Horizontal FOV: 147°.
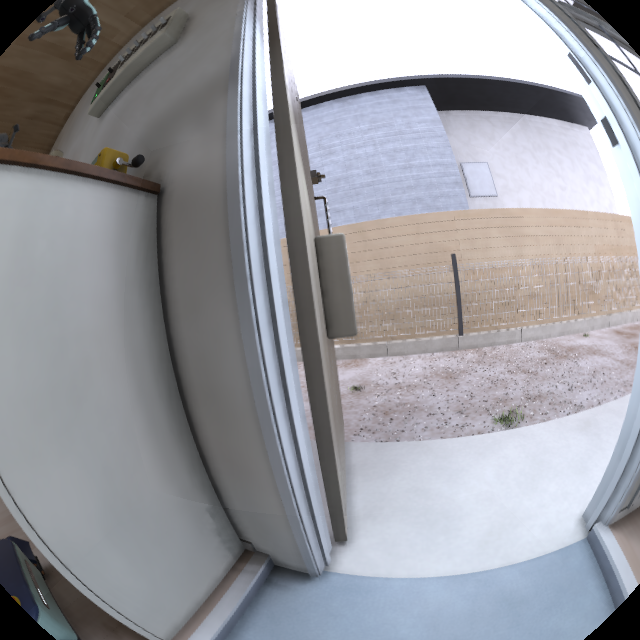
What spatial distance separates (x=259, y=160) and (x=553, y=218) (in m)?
3.69

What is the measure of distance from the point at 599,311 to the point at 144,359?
4125 mm

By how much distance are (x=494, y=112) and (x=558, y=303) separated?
283.11 inches

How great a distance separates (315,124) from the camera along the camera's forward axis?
5.16 meters

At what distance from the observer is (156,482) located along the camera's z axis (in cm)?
29.9

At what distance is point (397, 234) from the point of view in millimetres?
2736

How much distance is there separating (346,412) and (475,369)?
117.5cm

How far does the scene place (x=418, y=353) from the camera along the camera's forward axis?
8.377 ft

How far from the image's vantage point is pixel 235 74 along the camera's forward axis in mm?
288

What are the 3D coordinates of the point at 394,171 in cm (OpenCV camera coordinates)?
(169.3, -337.4, 481.5)

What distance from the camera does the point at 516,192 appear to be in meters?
4.88

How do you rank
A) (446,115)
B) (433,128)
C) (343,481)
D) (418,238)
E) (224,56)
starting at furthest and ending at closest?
(446,115)
(433,128)
(418,238)
(343,481)
(224,56)

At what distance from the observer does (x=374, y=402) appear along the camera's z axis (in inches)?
62.69

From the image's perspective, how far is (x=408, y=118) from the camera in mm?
4451

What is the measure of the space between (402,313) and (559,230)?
2.52m

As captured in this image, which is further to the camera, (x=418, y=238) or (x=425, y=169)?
(x=425, y=169)

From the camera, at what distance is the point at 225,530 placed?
16.10 inches

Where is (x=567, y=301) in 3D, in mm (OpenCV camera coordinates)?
(3213, -240, 2099)

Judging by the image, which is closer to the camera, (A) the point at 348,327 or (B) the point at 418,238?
(A) the point at 348,327

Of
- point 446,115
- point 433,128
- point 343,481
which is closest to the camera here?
point 343,481

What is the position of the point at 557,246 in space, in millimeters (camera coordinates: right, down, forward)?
(3035, -939, 2062)

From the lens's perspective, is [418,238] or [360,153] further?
[360,153]

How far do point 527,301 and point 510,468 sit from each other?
8.646 feet
